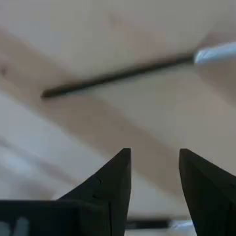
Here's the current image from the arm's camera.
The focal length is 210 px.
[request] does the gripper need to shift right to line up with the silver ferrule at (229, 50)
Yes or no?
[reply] Yes.
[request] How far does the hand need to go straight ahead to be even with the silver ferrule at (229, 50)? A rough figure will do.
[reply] About 4 cm.
